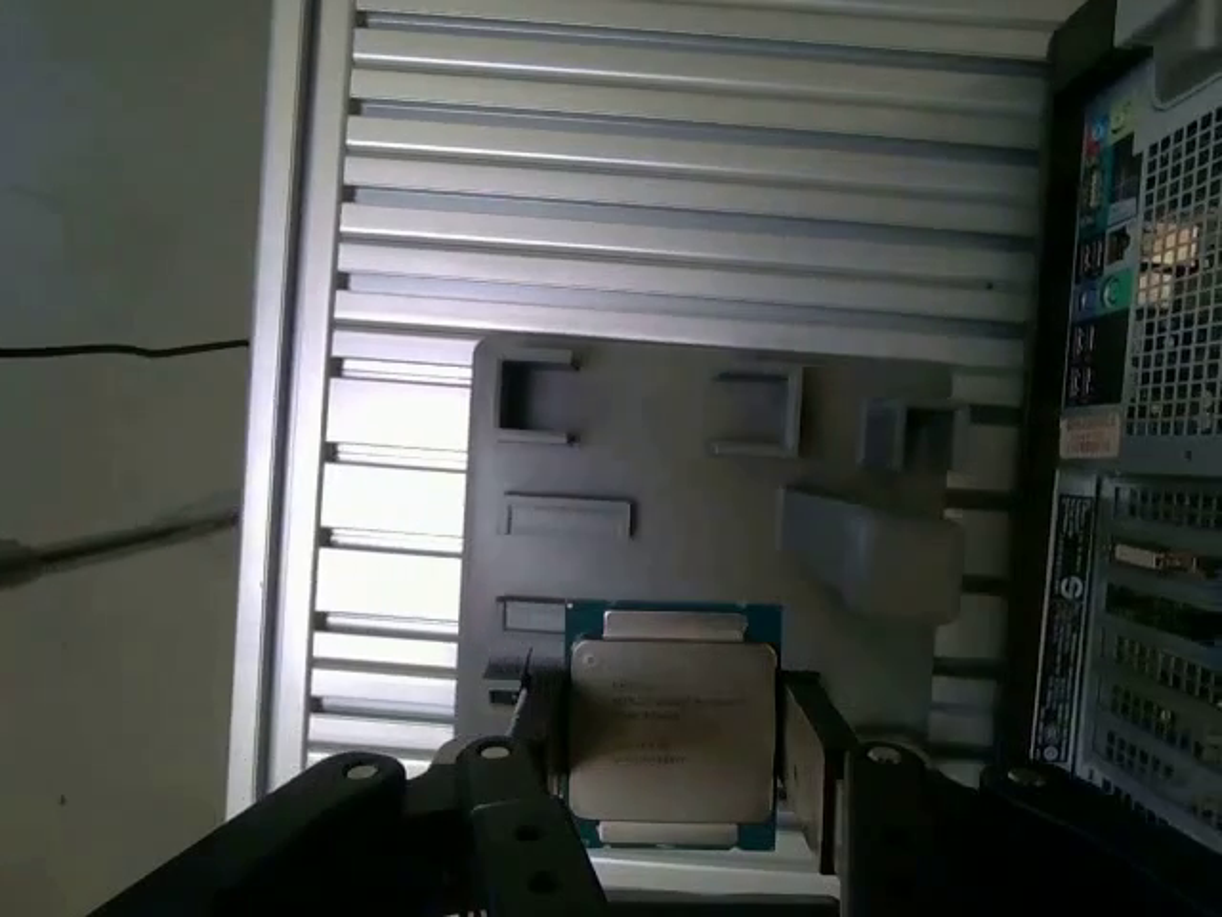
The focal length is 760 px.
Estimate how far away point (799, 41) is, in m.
0.34
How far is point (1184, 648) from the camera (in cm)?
27.4
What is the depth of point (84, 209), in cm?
117.3
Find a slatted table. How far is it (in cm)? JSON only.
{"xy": [669, 230], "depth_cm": 34.6}
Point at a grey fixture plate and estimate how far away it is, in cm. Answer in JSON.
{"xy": [650, 461], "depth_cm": 34.3}
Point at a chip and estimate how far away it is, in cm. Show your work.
Position in the image: (673, 726)
Endpoints: (673, 642), (673, 824)
Size in the image = 824 - 642 = 182 px
Actual size ≈ 3.8 cm
Depth = focal length * actual size / size in the image = 760 * 3.8 / 182 = 15.9 cm
